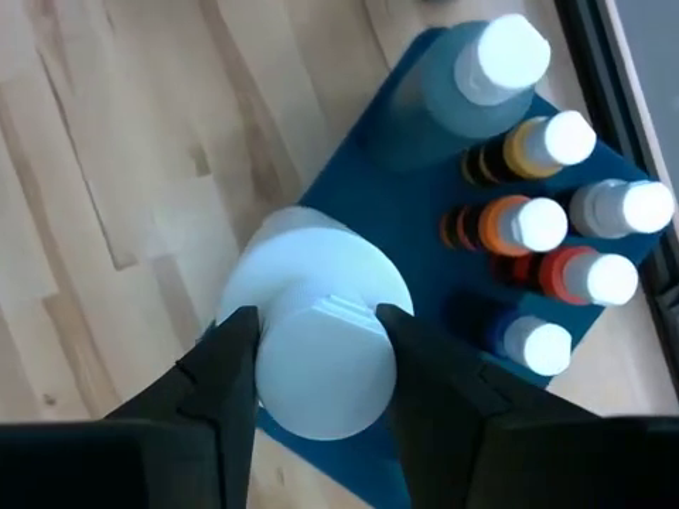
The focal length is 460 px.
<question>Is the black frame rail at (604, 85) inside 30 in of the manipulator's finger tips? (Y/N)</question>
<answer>Y</answer>
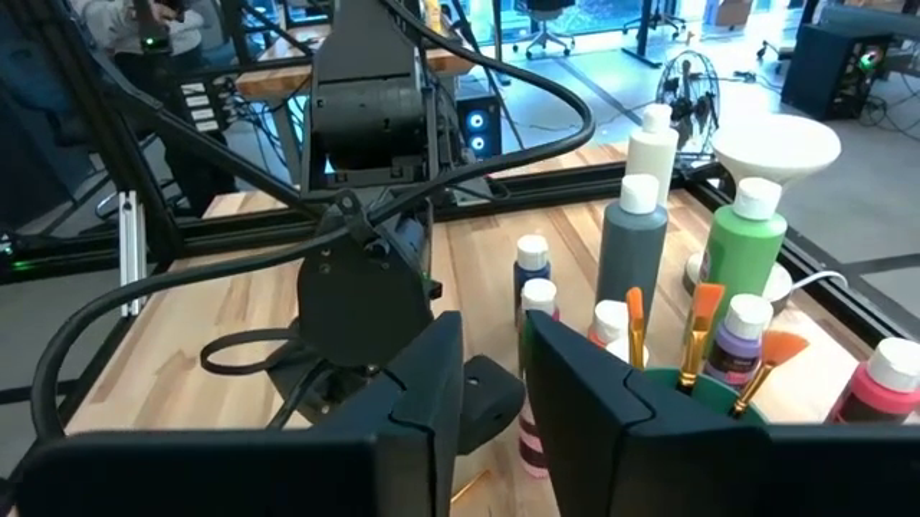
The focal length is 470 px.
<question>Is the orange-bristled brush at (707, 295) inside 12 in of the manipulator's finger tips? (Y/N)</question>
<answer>Y</answer>
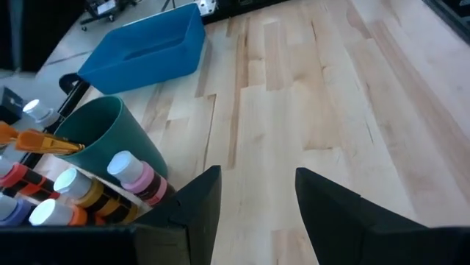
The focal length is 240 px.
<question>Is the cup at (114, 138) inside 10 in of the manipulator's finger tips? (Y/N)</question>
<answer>Y</answer>
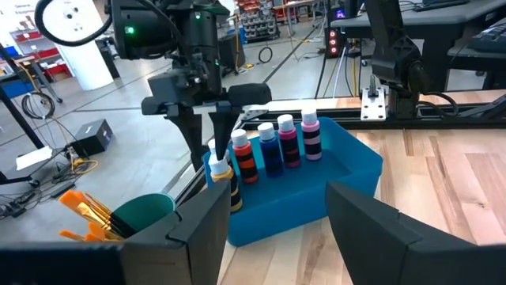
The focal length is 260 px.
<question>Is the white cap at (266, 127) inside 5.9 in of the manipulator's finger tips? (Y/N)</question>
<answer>N</answer>
